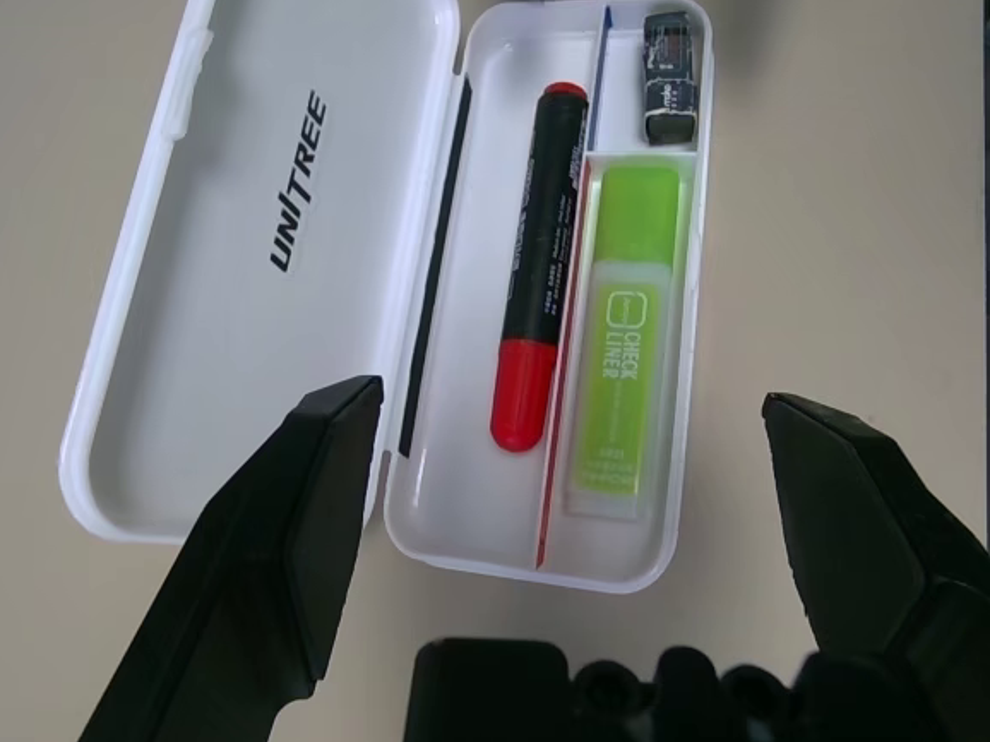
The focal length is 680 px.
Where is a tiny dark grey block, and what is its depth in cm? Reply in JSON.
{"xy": [668, 76], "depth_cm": 22.2}
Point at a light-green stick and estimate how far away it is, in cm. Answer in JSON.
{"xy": [629, 336], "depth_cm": 20.3}
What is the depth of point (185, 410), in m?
0.16
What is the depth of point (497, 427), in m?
0.21
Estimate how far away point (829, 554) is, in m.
0.10
